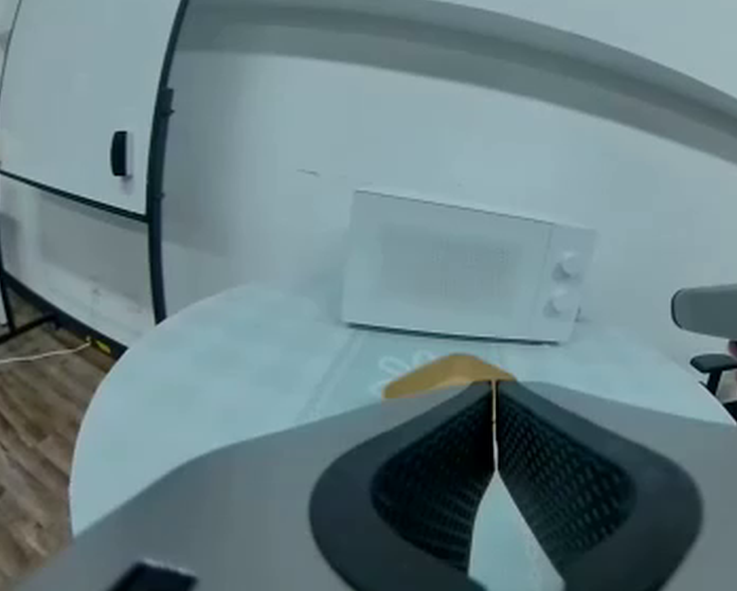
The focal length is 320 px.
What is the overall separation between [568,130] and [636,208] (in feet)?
1.10

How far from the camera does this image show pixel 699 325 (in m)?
0.11

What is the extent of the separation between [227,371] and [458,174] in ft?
2.39

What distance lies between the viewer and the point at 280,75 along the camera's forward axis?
0.89m

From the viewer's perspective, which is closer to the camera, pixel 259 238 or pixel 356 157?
pixel 356 157

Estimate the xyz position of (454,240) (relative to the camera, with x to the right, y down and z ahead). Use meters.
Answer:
(0.142, -0.092, 0.527)

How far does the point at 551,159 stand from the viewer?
0.74m

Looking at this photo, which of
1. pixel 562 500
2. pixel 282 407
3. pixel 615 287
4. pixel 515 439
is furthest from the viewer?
pixel 615 287

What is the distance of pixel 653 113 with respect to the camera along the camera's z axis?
0.58 metres

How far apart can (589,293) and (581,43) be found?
0.76 meters

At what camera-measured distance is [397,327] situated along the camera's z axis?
61.0cm

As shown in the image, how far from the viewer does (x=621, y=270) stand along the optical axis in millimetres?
788

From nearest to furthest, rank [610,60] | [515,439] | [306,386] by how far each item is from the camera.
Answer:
[515,439], [306,386], [610,60]

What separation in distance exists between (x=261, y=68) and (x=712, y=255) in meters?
1.66

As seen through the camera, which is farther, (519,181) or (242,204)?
(242,204)

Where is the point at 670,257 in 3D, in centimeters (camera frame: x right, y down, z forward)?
(95.1, -8.1, 72.2)

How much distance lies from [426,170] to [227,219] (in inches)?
27.35

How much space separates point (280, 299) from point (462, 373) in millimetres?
407

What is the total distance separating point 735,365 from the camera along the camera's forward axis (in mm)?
602

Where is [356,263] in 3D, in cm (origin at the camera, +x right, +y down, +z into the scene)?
(-2.1, -5.4, 57.4)

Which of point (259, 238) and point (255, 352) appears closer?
point (255, 352)

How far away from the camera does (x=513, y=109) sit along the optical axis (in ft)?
2.38

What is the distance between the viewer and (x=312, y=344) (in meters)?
0.57
